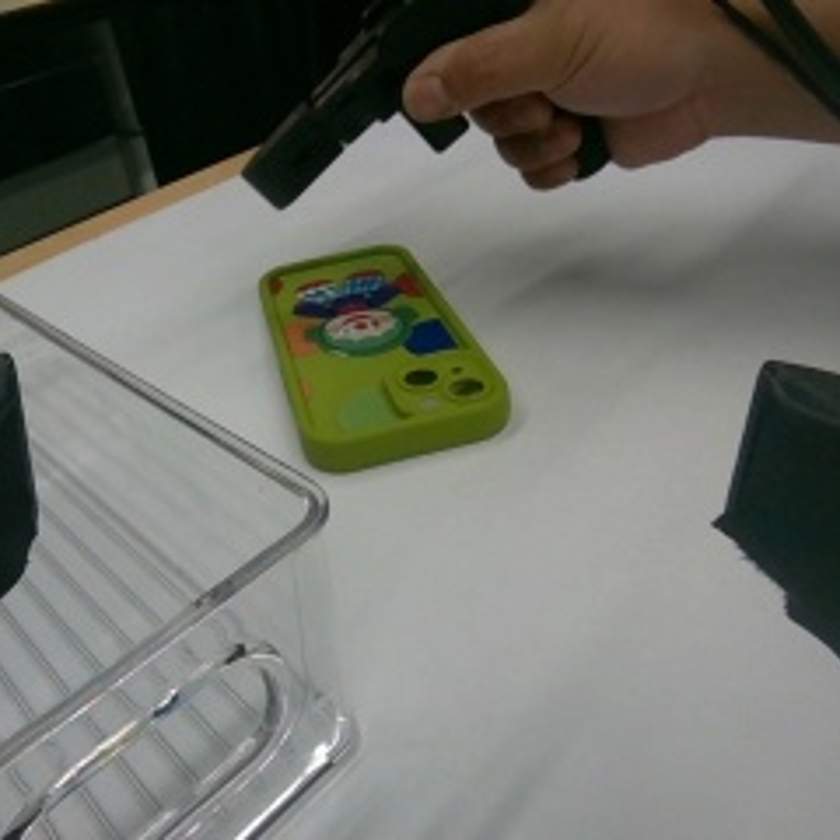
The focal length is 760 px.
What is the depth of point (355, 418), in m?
0.270
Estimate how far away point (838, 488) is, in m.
0.074
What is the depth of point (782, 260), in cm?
33.9
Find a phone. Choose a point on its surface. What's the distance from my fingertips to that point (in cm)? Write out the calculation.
Where the fingertips would meet: pixel (393, 433), depth ≈ 11.2 cm
Phone: pixel (379, 358), depth ≈ 30.1 cm
Ahead = object depth - fingertip depth = 30.1 - 11.2 = 18.9 cm
Right of the fingertips ≈ 1.2 cm
Down from the fingertips ≈ -2.6 cm
Distance = √(ahead² + right² + down²) = √(18.9² + 1.2² + (-2.6)²) = 19.1 cm
